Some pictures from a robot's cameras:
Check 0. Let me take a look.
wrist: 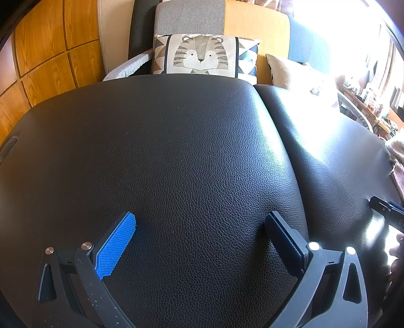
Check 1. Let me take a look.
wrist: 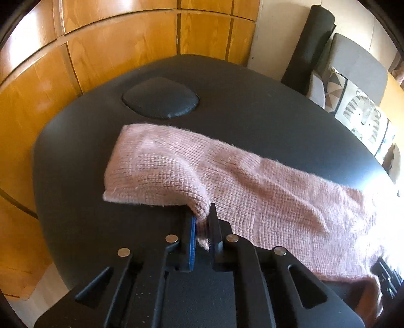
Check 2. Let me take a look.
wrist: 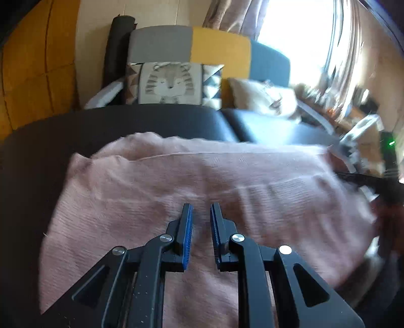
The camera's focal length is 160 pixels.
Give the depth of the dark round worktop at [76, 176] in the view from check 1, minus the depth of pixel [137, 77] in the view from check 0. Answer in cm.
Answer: -16.0
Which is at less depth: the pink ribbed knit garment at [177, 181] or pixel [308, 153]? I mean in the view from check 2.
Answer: pink ribbed knit garment at [177, 181]
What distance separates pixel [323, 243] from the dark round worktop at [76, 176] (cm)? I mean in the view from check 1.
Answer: 30.3
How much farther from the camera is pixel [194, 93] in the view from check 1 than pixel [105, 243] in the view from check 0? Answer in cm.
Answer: 18.4
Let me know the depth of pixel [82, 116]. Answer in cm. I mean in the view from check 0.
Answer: 22.0
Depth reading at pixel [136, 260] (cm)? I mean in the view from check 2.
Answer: 6.3
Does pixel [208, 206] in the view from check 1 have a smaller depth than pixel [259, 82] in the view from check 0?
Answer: yes
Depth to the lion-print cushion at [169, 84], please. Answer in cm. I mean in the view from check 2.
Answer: 69.1
